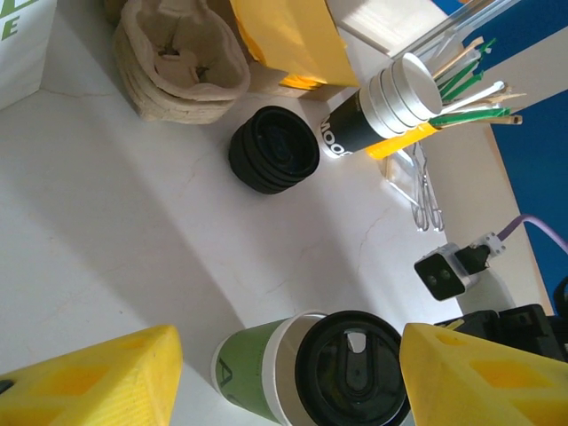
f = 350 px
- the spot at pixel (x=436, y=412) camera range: 7.4 cm
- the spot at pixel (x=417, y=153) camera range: 72.9 cm
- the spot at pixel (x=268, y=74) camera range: 42.0 cm
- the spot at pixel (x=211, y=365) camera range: 31.8 cm
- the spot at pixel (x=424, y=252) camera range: 63.3 cm
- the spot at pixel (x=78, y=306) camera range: 26.5 cm
